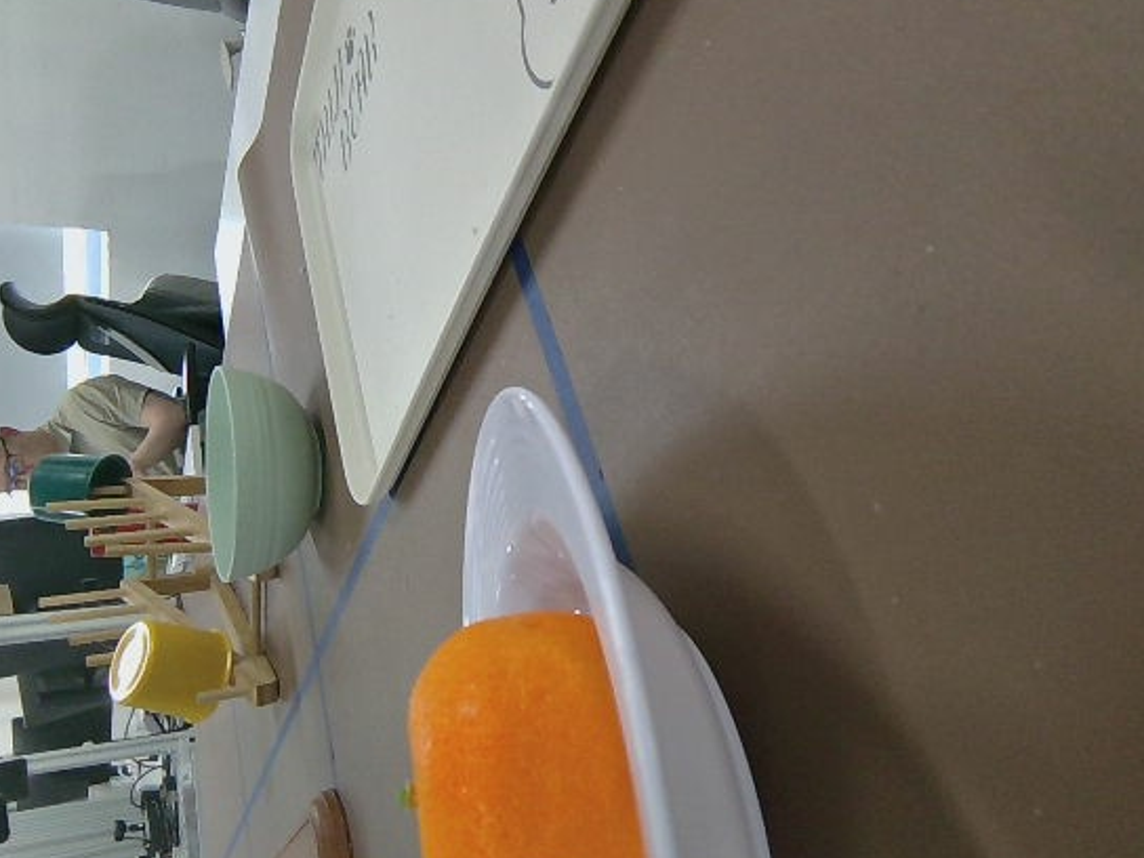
Q: Suppose the orange at (524, 793) stays put and the yellow cup is blown toward it. Would the yellow cup drift to the right in the photo?
A: Yes
Q: To keep a tool well away from the yellow cup, on which side of the orange at (524, 793) should it wait, left or right in the image?
A: Right
